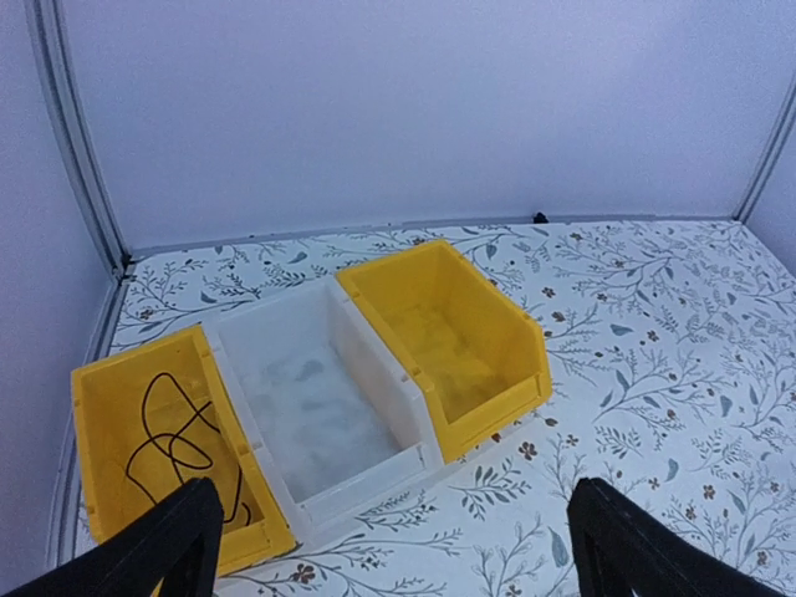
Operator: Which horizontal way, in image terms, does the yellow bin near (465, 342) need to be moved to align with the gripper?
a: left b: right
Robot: a
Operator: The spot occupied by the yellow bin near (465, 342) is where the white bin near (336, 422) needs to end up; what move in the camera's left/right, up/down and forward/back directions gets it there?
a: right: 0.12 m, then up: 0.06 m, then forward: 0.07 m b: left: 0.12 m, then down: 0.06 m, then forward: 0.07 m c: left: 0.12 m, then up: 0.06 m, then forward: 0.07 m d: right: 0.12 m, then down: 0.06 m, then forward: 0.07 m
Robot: a
